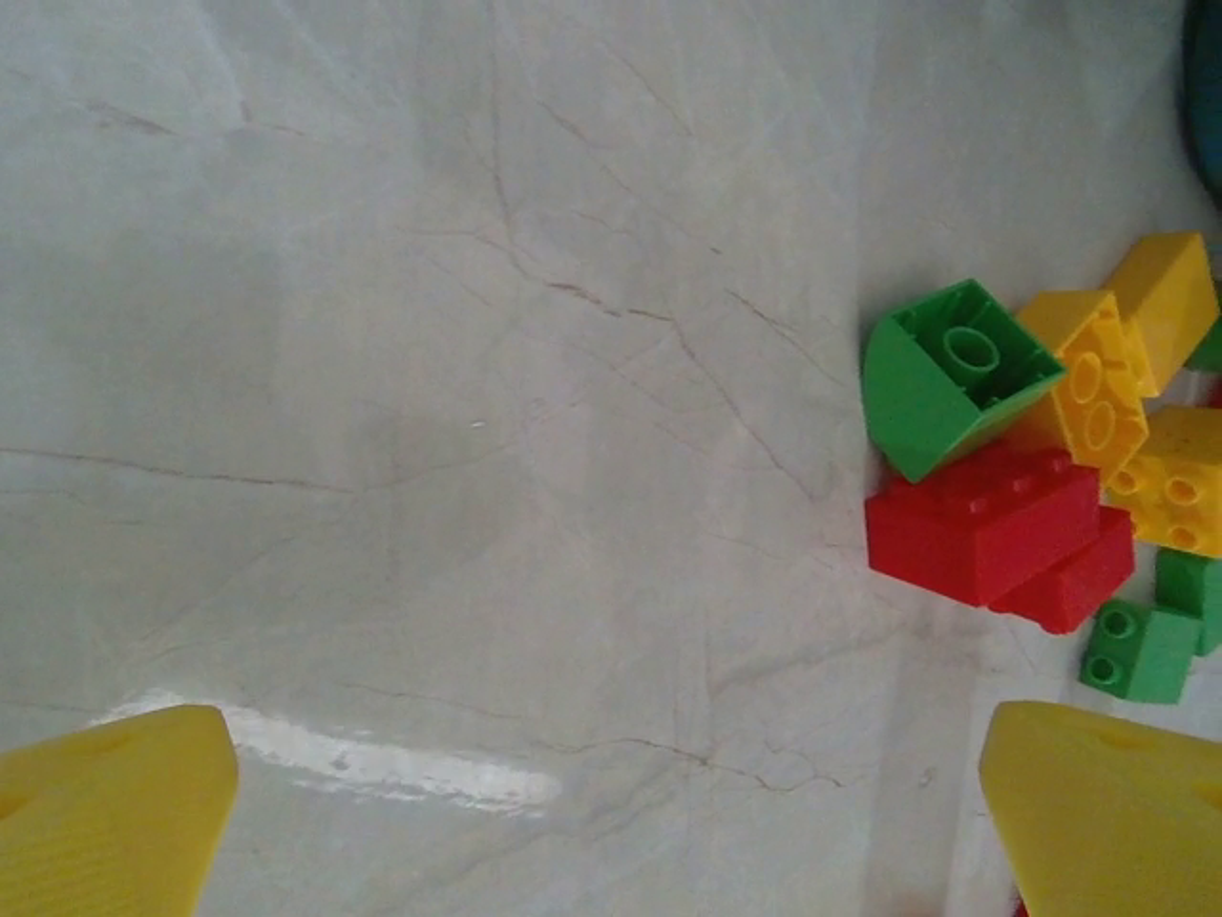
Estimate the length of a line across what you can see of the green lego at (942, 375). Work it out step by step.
Physical size ≈ 4.2 cm
Opposite edges: (872, 439), (1008, 316)
Size in pixels = √((1008 - 872)² + (439 - 316)²) = 183 px
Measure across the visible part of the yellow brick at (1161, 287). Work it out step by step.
Physical size ≈ 3.9 cm
Opposite edges: (1145, 237), (1185, 361)
Size in pixels = √((1185 - 1145)² + (361 - 237)²) = 130 px
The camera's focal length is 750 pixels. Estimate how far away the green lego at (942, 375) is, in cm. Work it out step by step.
Distance from the camera = focal length × physical size / size in pixels = 750 × 4.2 / 183 = 17.2 cm
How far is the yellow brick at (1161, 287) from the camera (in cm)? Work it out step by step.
Distance from the camera = focal length × physical size / size in pixels = 750 × 3.9 / 130 = 22.5 cm
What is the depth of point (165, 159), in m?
0.106
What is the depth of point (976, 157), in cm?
18.7
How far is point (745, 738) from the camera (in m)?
0.183
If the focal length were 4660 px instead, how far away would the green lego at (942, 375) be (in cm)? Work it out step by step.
Distance from the camera = focal length × physical size / size in pixels = 4660 × 4.2 / 183 = 107.0 cm
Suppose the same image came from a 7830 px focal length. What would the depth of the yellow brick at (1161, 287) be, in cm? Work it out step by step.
Distance from the camera = focal length × physical size / size in pixels = 7830 × 3.9 / 130 = 234.9 cm
